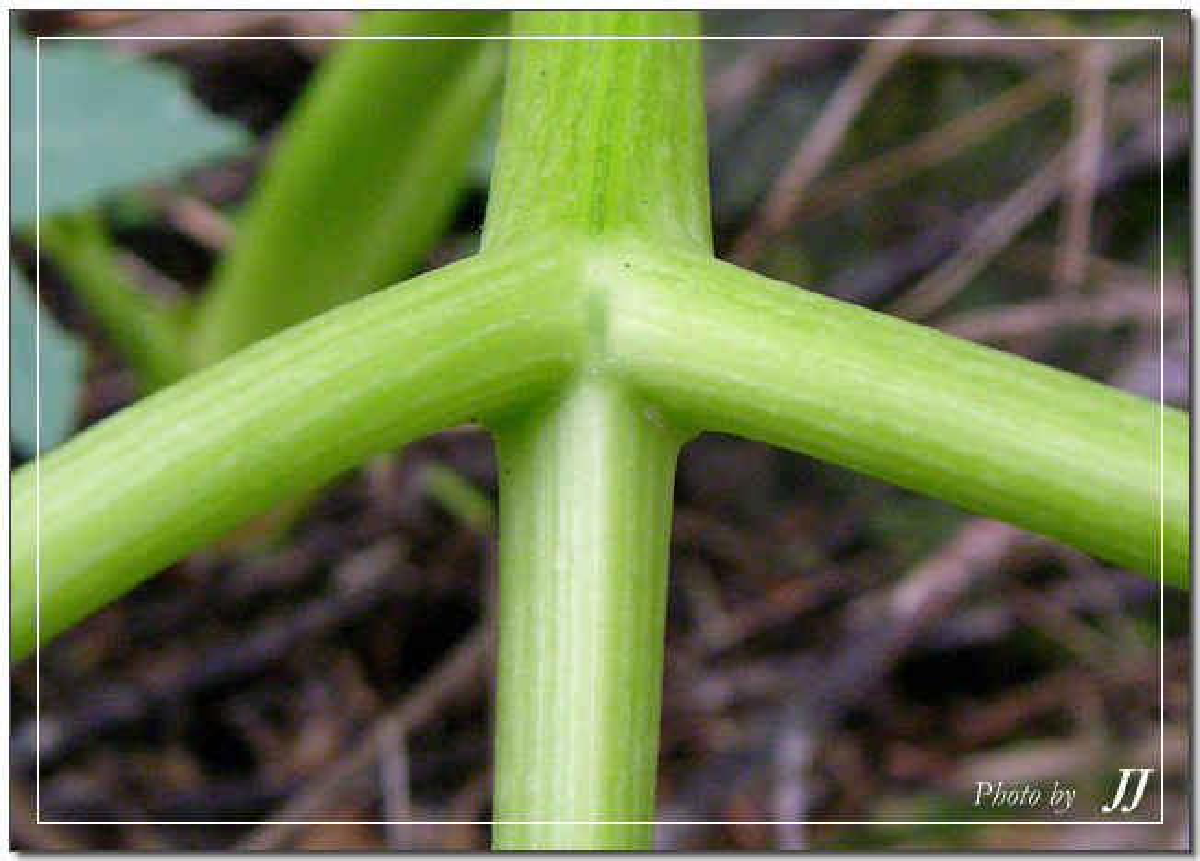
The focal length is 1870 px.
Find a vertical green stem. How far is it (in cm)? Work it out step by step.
Pixel: (582, 622)
Edges: (571, 847), (593, 376)
Size in the image = sqrt((593 - 571)**2 + (847 - 376)**2) = 472 px
Physical size ~ 3.1 cm
Depth = focal length * physical size / size in the image = 1870 * 3.1 / 472 = 12.3 cm
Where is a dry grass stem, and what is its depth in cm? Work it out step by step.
Pixel: (829, 133)
Edges: (738, 264), (915, 11)
Size in the image = sqrt((915 - 738)**2 + (264 - 11)**2) = 309 px
Physical size ~ 3.9 cm
Depth = focal length * physical size / size in the image = 1870 * 3.9 / 309 = 23.6 cm
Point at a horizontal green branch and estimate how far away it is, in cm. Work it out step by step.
Pixel: (900, 407)
Edges: (608, 291), (1188, 506)
Size in the image = sqrt((1188 - 608)**2 + (506 - 291)**2) = 619 px
Physical size ~ 3.9 cm
Depth = focal length * physical size / size in the image = 1870 * 3.9 / 619 = 11.8 cm
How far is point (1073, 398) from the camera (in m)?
0.117
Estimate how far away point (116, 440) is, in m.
0.114
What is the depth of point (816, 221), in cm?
23.5
